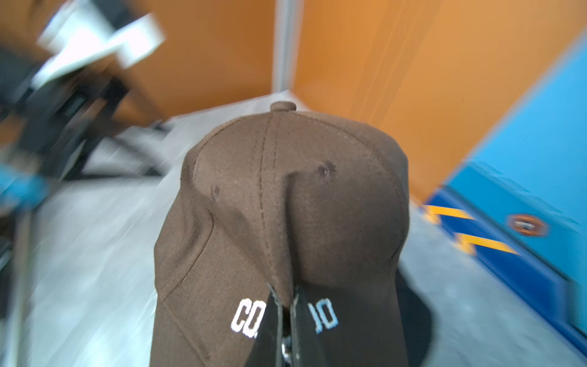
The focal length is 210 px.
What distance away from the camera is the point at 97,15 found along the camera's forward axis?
0.158m

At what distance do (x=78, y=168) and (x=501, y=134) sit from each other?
1.892ft

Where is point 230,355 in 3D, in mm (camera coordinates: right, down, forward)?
(-28, 80, 101)

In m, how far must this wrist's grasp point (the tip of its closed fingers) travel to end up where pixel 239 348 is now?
0.034

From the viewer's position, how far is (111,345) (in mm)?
292

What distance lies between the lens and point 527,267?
388 millimetres

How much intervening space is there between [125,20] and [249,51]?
575 mm

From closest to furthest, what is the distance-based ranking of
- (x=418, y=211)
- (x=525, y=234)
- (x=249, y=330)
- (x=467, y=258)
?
(x=249, y=330)
(x=525, y=234)
(x=467, y=258)
(x=418, y=211)

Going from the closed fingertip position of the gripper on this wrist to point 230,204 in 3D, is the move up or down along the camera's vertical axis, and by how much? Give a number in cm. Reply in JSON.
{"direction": "up", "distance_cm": 3.9}

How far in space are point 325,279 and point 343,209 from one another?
0.031 meters

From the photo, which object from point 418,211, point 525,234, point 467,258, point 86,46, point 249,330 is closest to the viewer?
point 249,330

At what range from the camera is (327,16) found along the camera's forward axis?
0.551 m

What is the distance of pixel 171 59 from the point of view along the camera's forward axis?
56.2cm

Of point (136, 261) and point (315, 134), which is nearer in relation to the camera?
point (315, 134)

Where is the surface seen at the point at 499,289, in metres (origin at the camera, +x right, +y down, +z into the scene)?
(0.414, 0.199, 0.400)

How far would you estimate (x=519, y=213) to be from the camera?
370mm

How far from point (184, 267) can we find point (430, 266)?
0.462m

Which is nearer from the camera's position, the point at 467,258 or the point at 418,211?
the point at 467,258

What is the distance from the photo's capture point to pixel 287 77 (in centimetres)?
78.3

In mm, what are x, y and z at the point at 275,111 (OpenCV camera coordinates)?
(-7, -40, 131)

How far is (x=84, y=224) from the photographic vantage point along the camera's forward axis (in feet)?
1.294

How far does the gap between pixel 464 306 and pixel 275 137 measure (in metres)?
0.481

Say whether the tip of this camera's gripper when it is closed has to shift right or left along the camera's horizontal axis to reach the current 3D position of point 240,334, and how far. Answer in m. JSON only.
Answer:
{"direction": "left", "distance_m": 0.023}

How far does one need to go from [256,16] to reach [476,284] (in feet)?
2.708

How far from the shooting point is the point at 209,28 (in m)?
0.569

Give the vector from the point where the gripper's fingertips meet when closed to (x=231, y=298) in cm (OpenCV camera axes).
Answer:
(-3.1, 0.9, 1.6)

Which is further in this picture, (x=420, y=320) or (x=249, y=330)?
(x=420, y=320)
